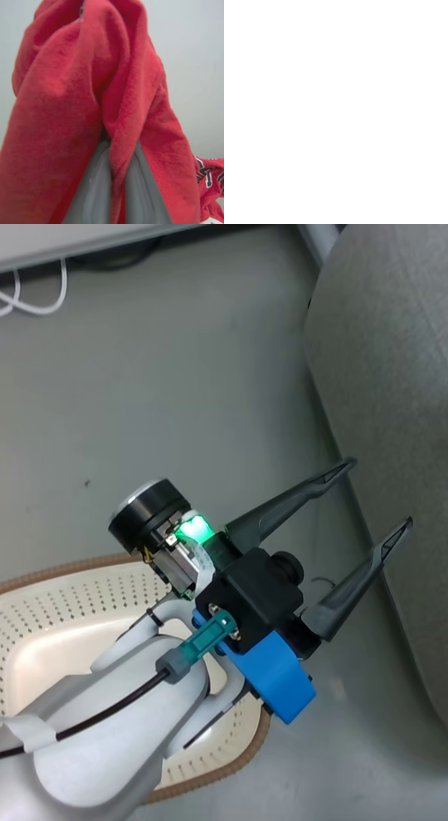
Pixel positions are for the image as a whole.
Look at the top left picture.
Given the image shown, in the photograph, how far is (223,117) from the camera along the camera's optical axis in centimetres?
79.7

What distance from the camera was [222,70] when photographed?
2.360 ft

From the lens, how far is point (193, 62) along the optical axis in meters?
0.682

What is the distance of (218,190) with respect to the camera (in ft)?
0.744

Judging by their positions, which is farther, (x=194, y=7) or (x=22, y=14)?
(x=194, y=7)

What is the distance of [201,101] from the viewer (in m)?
0.745

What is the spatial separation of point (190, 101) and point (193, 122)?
117 millimetres

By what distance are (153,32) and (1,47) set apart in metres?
0.580

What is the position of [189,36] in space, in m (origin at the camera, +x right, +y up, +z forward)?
(0.340, 0.333, 0.646)

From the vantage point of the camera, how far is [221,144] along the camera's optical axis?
2.784ft

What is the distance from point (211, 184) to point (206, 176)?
0.014m

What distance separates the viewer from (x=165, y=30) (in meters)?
0.623

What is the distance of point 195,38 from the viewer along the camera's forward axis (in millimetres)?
652

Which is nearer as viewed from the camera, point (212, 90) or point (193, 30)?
point (193, 30)

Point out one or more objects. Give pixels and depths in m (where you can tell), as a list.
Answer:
- red jersey (212,177): 0.230 m
- plain red garment (70,102)

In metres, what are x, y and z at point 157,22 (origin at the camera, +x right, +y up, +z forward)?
(0.187, 0.367, 0.610)

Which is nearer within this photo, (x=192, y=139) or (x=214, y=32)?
(x=214, y=32)

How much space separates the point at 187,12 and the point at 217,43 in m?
0.214
